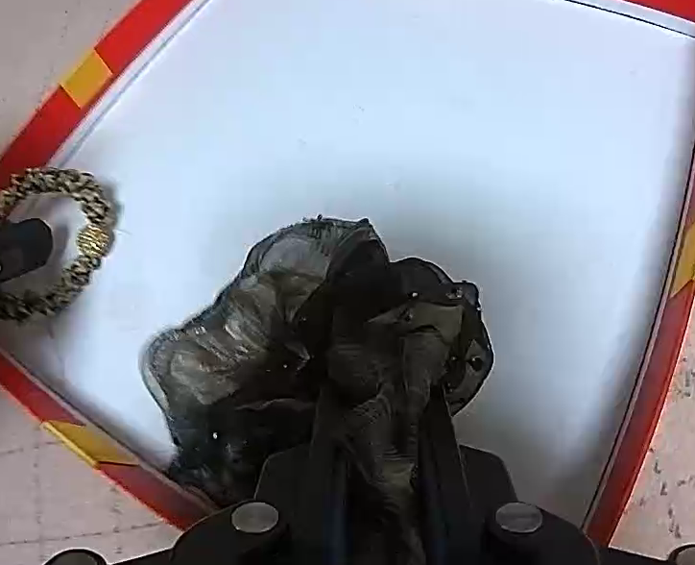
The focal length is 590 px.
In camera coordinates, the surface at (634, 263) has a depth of 17.0 cm.
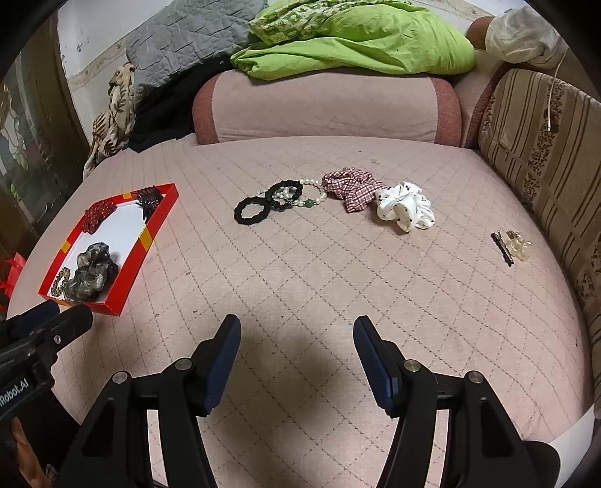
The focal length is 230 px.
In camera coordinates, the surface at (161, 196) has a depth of 34.4 cm.
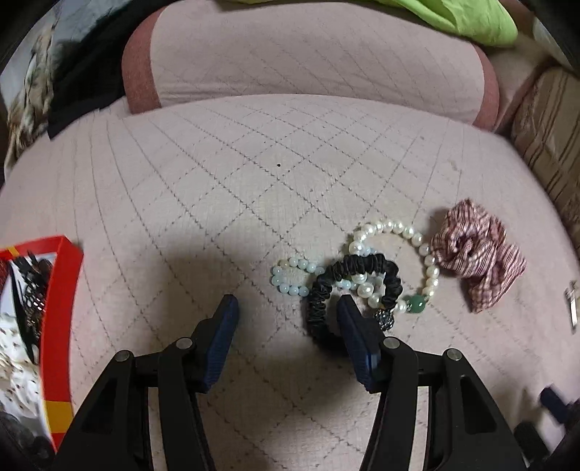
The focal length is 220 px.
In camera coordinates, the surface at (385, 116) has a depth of 24.4 cm.
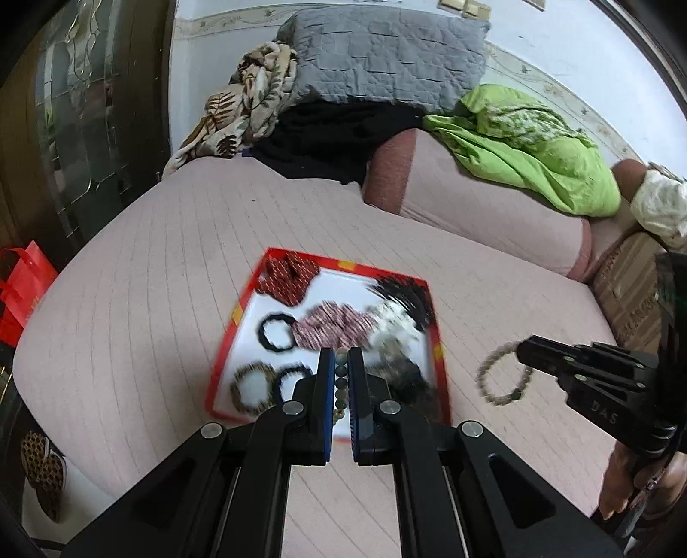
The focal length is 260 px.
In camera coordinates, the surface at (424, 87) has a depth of 54.9 cm.
